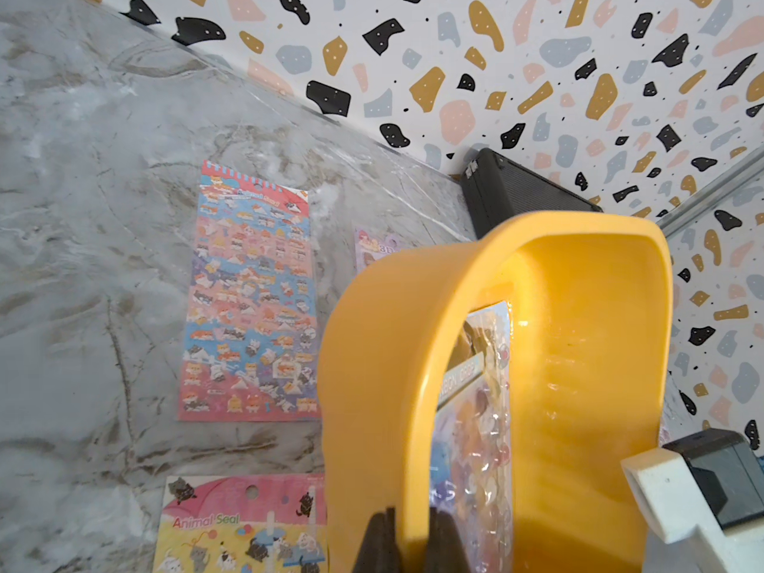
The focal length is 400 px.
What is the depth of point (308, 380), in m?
0.29
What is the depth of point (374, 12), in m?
0.43
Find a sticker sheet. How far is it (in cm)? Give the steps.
Location: (249, 379)
Opposite edges: (190, 291), (315, 291)
Size in pixels = 315 − 190 = 125 px
Physical size ≈ 9.2 cm
Distance = focal length × physical size ÷ size in pixels = 400 × 9.2 ÷ 125 = 29.4 cm
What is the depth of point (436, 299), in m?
0.08
